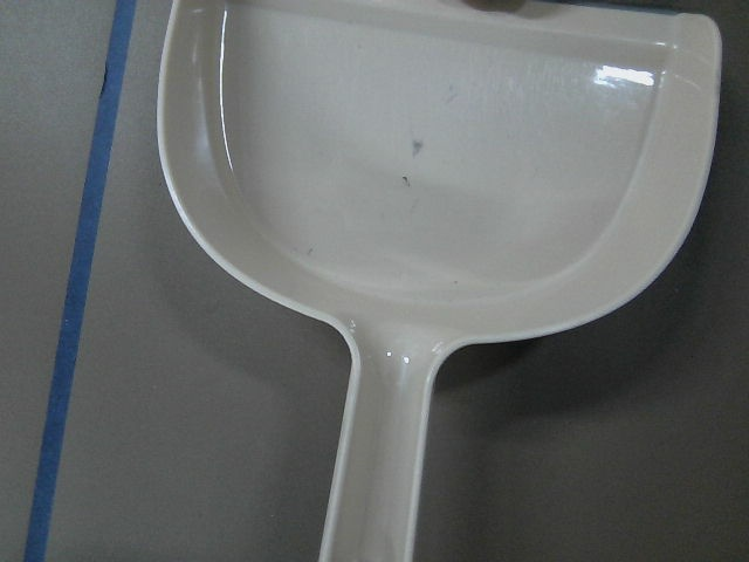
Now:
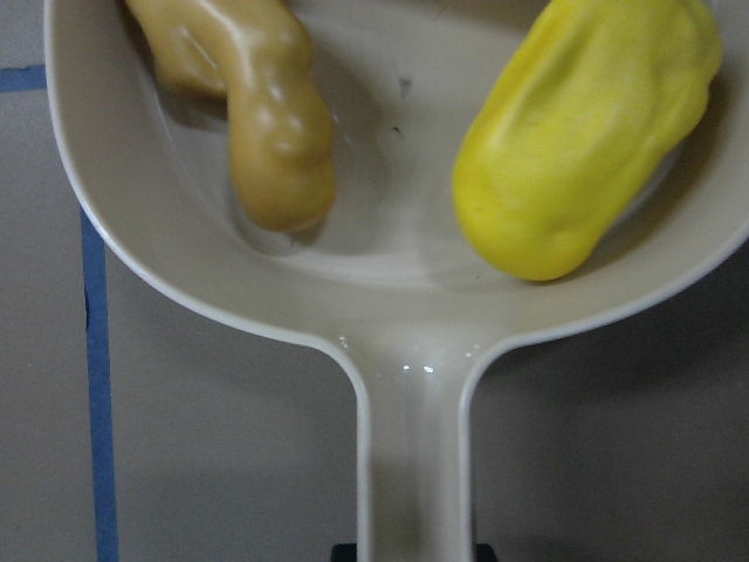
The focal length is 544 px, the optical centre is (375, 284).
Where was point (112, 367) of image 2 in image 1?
[118, 127]
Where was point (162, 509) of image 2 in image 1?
[137, 255]
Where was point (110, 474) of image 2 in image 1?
[95, 220]
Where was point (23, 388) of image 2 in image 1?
[31, 136]
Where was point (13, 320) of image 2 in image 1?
[35, 77]
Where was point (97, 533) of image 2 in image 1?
[72, 271]
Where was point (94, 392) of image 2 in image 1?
[96, 147]
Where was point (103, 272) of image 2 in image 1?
[126, 48]
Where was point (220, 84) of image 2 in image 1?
out of view
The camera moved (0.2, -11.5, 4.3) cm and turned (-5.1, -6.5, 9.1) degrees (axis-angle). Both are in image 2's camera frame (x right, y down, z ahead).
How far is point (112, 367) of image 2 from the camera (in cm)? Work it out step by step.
In image 1: (118, 127)
Lens distortion: small
Corrected for the turn = (118, 127) rotated by (5.1, 6.5, -9.1) degrees = (160, 120)
Parallax in y = 120 − 367 = -247 px
Pixels from centre = 120 − 284 = -164 px
Depth = (focal length × move down − pixels from centre × move ahead) / parallax = (544 × (-11.5) − (-164) × 4.3) / (-247) = (-6256 − (-705.2)) / (-247) = -5550.8 / (-247) = 22.5 cm
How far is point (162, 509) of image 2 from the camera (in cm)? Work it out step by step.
In image 1: (137, 255)
Lens distortion: small
Corrected for the turn = (137, 255) rotated by (5.1, 6.5, -9.1) degrees = (201, 241)
Parallax in y = 241 − 509 = -268 px
Pixels from centre = 241 − 284 = -43 px
Depth = (focal length × move down − pixels from centre × move ahead) / parallax = (544 × (-11.5) − (-43) × 4.3) / (-268) = (-6256 − (-184.9)) / (-268) = -6071.1 / (-268) = 22.7 cm
